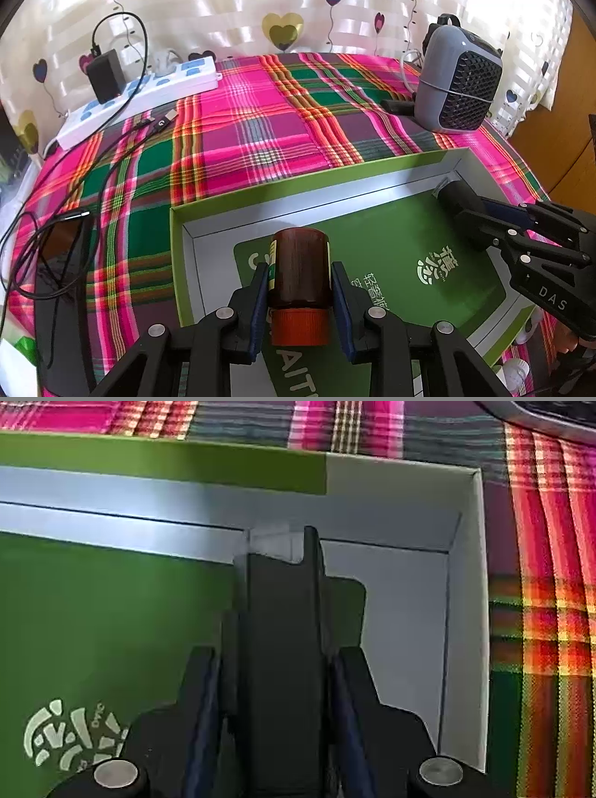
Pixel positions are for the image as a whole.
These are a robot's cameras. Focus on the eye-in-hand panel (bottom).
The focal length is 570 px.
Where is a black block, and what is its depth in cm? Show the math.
Location: (279, 670)
Edge pixels: (236, 679), (328, 680)
Span in the image = √((328 - 236)² + (680 - 679)²) = 92 px
True span ≈ 1.7 cm
Distance = focal length · true span / span in the image = 570 · 1.7 / 92 = 10.5 cm
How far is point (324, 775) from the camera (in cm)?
9.7
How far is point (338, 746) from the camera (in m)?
0.098
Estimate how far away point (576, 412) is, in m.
0.161
